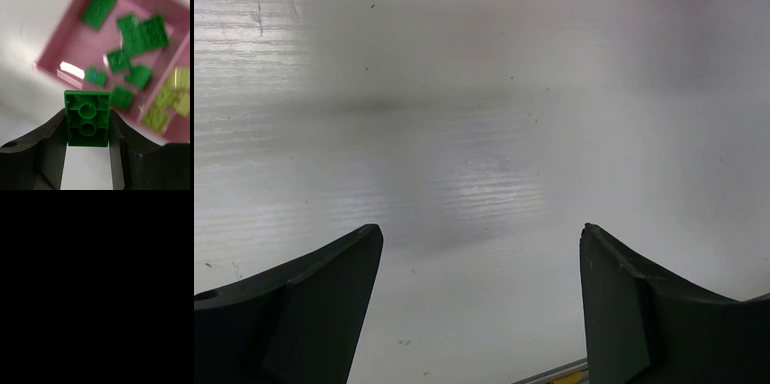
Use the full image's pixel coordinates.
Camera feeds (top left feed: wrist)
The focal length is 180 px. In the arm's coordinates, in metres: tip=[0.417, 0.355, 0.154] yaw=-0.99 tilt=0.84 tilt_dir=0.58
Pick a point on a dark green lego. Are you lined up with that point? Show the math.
Dark green lego: at (87, 117)
Where the gripper would land if lowered straight down: (88, 113)
Gap right in the image ≈ 0.000 m
Gap up in the image ≈ 0.000 m
Image right, in the arm's axes = (cos(yaw), sin(yaw)) = (cos(-0.99), sin(-0.99)) = (0.549, -0.836)
Image up, in the arm's axes = (-sin(yaw), cos(yaw)) = (0.836, 0.549)
Move = gap right · image right + gap up · image up = 0.000 · (0.549, -0.836) + 0.000 · (0.836, 0.549) = (0.000, 0.000) m
Target = tip + move = (0.417, 0.355) + (0.000, 0.000) = (0.417, 0.355) m
Distance to move = √(0.000² + 0.000²) = 0.000 m
Lined up (within 0.02 m)? 0.000 < 0.02, so yes
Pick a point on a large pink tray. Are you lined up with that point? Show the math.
Large pink tray: at (65, 50)
Where the gripper would land if lowered straight down: (88, 113)
Gap right in the image ≈ -0.043 m
Gap up in the image ≈ 0.078 m
Image right, in the arm's axes = (cos(yaw), sin(yaw)) = (cos(-0.99), sin(-0.99)) = (0.549, -0.836)
Image up, in the arm's axes = (-sin(yaw), cos(yaw)) = (0.836, 0.549)
Move = gap right · image right + gap up · image up = -0.043 · (0.549, -0.836) + 0.078 · (0.836, 0.549) = (0.042, 0.079) m
Target = tip + move = (0.417, 0.355) + (0.042, 0.079) = (0.459, 0.434) m
Distance to move = √(0.042² + 0.079²) = 0.089 m
Lined up (within 0.02 m)? 0.089 ≥ 0.02, so no
